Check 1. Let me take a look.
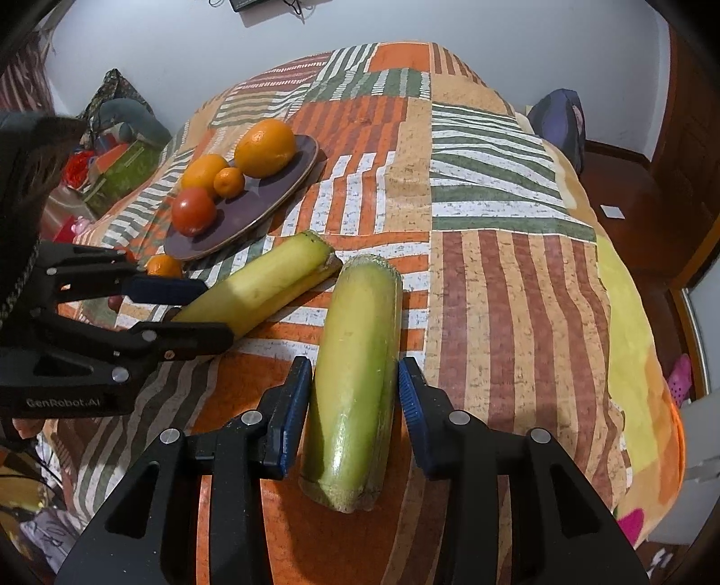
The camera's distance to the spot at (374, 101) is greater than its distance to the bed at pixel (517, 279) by 18 cm.
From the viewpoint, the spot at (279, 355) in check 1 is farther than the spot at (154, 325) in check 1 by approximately 5 cm.
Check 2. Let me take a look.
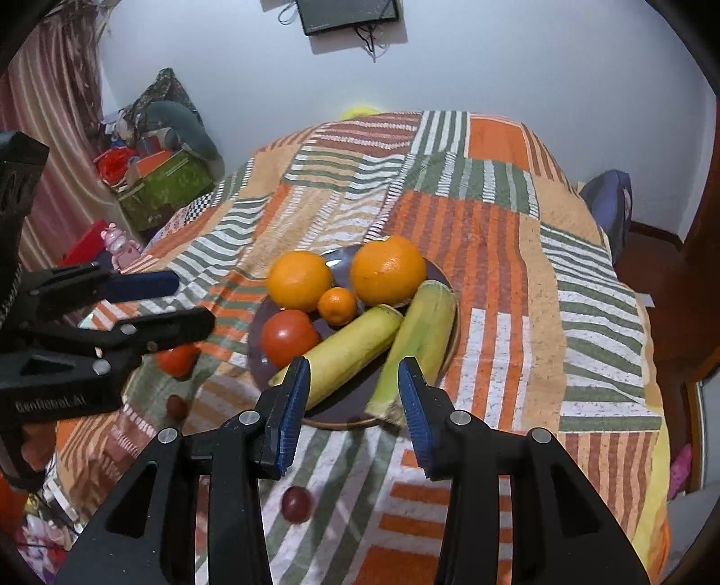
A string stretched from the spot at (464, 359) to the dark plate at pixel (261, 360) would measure 17 cm.
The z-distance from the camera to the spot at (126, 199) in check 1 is 42 cm.
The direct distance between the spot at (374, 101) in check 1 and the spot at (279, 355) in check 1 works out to 36 cm.
